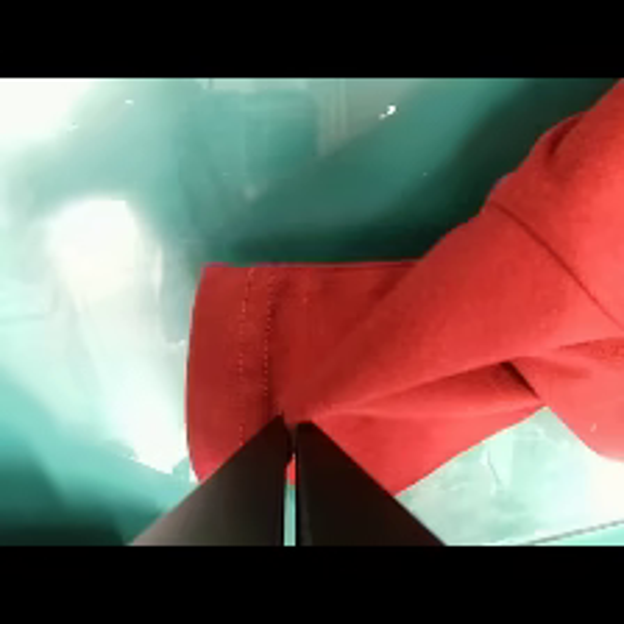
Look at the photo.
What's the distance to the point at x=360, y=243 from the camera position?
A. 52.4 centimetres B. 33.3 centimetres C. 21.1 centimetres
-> C. 21.1 centimetres
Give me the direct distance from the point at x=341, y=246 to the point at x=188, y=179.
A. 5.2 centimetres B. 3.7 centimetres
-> A. 5.2 centimetres
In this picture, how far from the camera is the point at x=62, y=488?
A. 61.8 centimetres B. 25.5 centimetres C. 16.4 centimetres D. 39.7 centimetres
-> B. 25.5 centimetres
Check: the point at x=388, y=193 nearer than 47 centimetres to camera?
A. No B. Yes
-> B. Yes
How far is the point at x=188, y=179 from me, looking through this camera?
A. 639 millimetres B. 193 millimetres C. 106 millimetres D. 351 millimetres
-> B. 193 millimetres
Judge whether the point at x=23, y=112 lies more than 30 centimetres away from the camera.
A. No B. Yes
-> A. No
